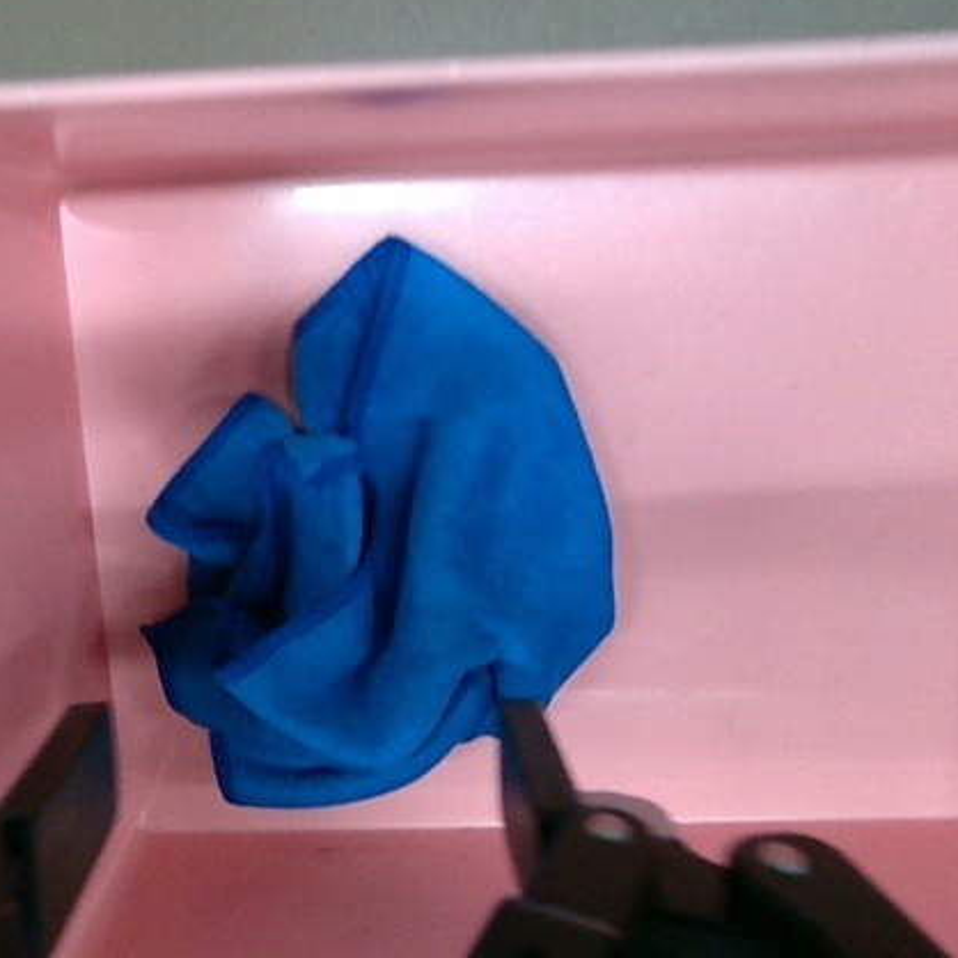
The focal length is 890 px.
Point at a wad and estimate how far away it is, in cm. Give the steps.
Location: (395, 544)
Edge pixels: (211, 747), (556, 364)
Apparent span = √((556 − 211)² + (747 − 364)²) = 515 px
Real span ≈ 15.7 cm
Distance = focal length × real span / apparent span = 890 × 15.7 / 515 = 27.1 cm
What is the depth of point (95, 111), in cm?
17.1
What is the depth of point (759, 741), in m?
0.294
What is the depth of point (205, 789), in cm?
30.4
